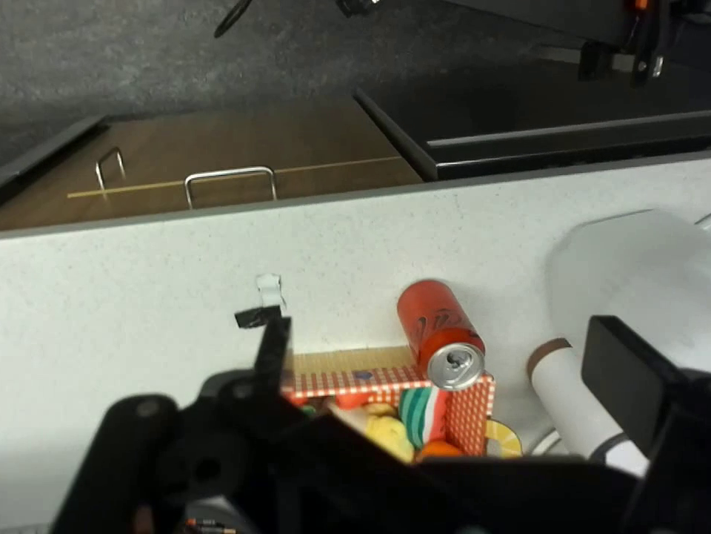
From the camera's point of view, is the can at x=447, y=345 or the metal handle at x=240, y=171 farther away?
the metal handle
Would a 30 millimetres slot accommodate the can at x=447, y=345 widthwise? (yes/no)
no
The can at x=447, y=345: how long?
12.6 centimetres
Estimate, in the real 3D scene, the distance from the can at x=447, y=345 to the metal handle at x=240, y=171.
34.2 centimetres
